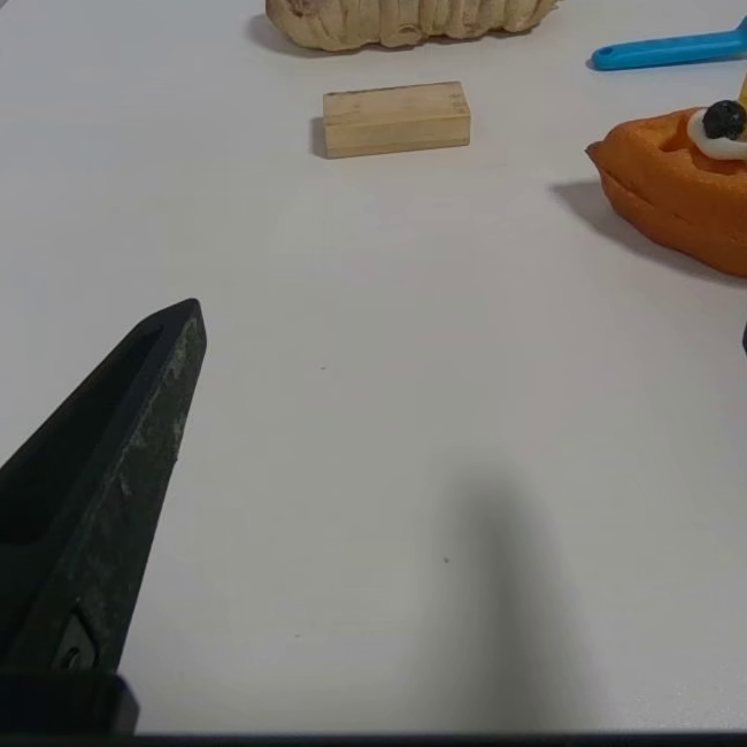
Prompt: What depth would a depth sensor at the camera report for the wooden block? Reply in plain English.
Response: Depth: 29.9 cm.

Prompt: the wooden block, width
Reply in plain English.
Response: I'd put it at 2.6 cm.

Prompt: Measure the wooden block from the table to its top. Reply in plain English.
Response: Its top is 1.8 cm up.

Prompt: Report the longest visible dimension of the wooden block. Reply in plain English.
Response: It measures roughly 5.9 cm.

